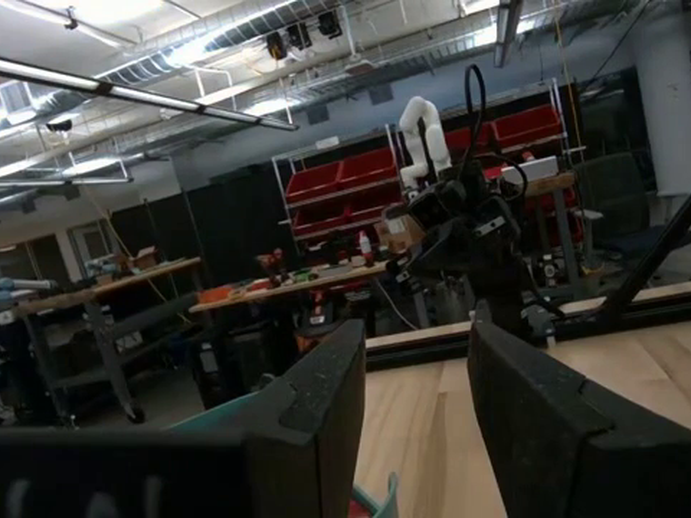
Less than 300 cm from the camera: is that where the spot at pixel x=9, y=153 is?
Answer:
No.
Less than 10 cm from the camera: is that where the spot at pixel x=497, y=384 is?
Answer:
Yes.
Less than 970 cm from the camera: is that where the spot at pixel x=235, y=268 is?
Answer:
Yes.
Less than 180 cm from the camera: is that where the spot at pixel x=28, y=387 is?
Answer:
No.
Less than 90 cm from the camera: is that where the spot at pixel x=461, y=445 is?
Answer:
Yes.
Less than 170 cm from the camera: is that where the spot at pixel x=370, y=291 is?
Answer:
No.
